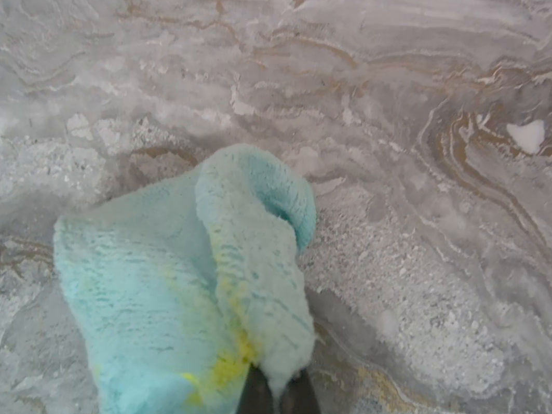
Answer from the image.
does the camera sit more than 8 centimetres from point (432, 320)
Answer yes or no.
yes
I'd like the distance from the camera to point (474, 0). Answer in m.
about 0.196 metres
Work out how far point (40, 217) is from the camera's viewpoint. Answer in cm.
about 19.4 centimetres
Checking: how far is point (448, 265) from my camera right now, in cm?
about 19.2 centimetres
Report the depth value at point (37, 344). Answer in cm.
about 19.1 centimetres
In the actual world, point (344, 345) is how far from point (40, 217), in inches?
about 7.0 inches
